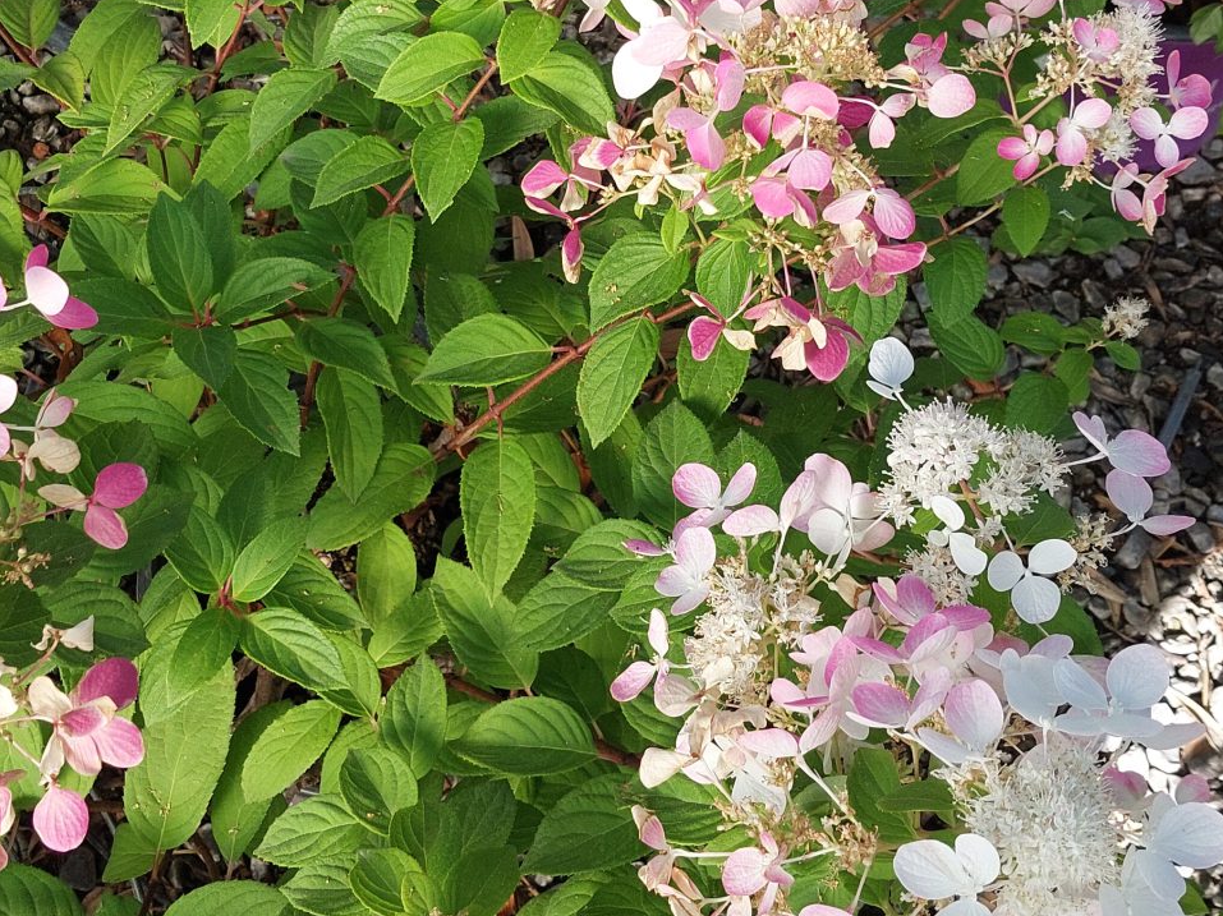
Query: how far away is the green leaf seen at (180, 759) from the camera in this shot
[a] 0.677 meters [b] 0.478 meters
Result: a
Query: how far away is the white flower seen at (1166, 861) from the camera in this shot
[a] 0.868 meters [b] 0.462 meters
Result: b
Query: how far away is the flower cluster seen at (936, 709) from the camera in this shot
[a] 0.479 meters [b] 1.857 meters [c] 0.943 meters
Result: a
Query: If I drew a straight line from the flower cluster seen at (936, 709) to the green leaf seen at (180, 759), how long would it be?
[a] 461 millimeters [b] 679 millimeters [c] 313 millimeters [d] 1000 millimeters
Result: c
